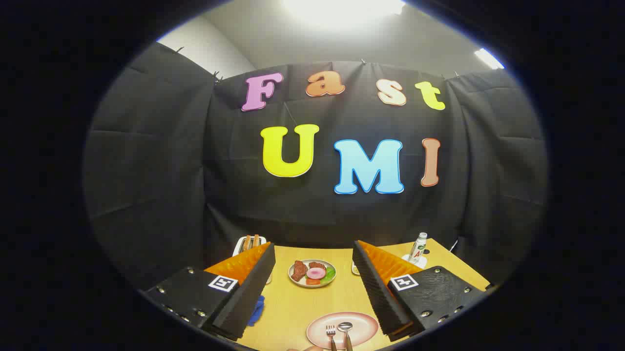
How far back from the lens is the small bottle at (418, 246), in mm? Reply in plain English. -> In camera coordinates, the small bottle at (418, 246) has a depth of 529 millimetres.
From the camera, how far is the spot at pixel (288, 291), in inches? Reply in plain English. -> In camera coordinates, the spot at pixel (288, 291) has a depth of 16.7 inches.
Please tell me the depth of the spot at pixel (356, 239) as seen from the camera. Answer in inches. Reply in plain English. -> The distance from the camera to the spot at pixel (356, 239) is 30.0 inches.
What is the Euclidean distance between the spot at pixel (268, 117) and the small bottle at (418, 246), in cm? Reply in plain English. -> Between the spot at pixel (268, 117) and the small bottle at (418, 246), the distance is 102.7 centimetres.
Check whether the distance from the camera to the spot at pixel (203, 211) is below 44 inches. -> yes
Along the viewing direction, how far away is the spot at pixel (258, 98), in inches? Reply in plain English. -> Along the camera's viewing axis, the spot at pixel (258, 98) is 28.6 inches out.
